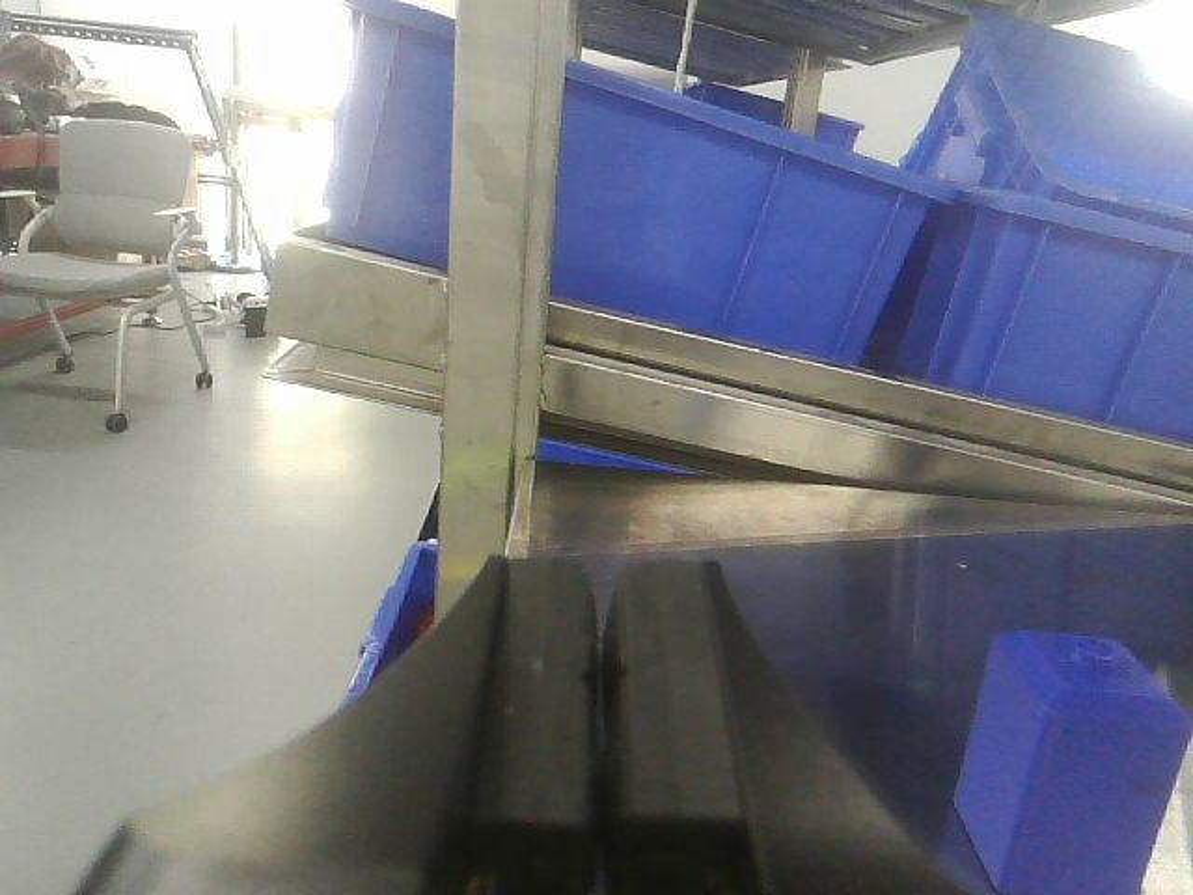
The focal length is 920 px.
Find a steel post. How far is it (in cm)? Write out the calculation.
Pixel: (500, 278)
Endpoints: (447, 304), (547, 310)
Size in pixels = √((547 − 447)² + (310 − 304)²) = 100 px
Actual size ≈ 6.4 cm
Depth = focal length × actual size ÷ size in pixels = 920 × 6.4 ÷ 100 = 58.9 cm
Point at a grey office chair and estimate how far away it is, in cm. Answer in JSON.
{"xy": [103, 215], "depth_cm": 272.0}
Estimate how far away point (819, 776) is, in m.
0.07
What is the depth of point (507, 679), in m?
0.09
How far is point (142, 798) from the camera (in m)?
1.28
